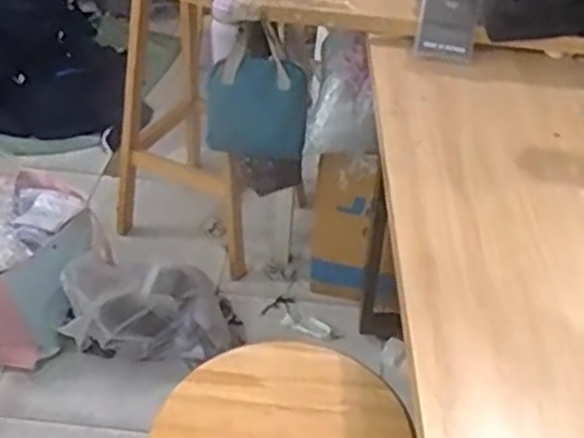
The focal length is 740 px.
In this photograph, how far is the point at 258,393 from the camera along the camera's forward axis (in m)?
0.865

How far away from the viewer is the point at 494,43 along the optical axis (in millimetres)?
1165

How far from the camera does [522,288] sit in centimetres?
78.6

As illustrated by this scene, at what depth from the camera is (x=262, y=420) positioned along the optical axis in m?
0.830

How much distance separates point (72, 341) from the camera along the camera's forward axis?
5.274 ft

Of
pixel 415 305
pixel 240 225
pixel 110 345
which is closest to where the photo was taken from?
pixel 415 305

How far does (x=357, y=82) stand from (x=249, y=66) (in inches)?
8.14

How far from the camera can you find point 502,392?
0.680m

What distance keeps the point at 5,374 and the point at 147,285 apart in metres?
0.352

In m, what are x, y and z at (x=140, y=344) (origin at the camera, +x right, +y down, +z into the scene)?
(-0.318, 0.266, 1.578)

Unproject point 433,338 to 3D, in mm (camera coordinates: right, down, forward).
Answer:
(137, 117, 713)

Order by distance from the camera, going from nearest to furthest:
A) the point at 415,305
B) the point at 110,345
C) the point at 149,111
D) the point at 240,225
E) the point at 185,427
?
the point at 415,305 < the point at 185,427 < the point at 110,345 < the point at 240,225 < the point at 149,111

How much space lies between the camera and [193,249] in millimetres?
1960

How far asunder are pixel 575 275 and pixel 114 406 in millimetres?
1039

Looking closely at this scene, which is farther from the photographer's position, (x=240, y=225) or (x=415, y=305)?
(x=240, y=225)

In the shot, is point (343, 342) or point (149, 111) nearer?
point (343, 342)

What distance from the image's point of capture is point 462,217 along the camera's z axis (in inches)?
34.00

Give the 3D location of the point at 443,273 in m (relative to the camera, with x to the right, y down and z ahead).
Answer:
(0.161, 0.058, 0.780)

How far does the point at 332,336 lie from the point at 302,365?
826 mm

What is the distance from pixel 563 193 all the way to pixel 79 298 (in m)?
1.012

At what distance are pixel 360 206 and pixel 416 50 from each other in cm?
51.7

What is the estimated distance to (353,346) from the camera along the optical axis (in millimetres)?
1697

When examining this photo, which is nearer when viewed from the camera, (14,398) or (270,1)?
(270,1)
